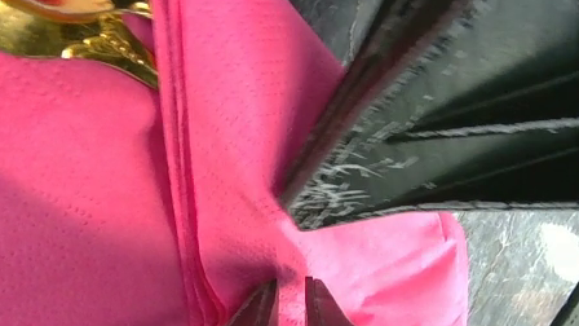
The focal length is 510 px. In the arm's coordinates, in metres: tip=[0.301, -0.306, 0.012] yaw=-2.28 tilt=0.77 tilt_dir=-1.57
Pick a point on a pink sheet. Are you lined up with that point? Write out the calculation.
Pink sheet: at (82, 220)
Where the gripper would land if it went straight down: (288, 292)
Offset right in the image ≈ -0.053 m
Offset up in the image ≈ 0.035 m
Image right, in the arm's axes = (cos(yaw), sin(yaw)) = (cos(-2.28), sin(-2.28)) = (-0.651, -0.759)
Image up, in the arm's axes = (-sin(yaw), cos(yaw)) = (0.759, -0.651)
Move = offset right × image right + offset up × image up = -0.053 × (-0.651, -0.759) + 0.035 × (0.759, -0.651) = (0.061, 0.017) m
New position = tip + move = (0.301, -0.306) + (0.061, 0.017) = (0.362, -0.289) m
Length of the move = √(0.061² + 0.017²) = 0.063 m
Lined up (within 0.02 m)? 0.063 ≥ 0.02, so no
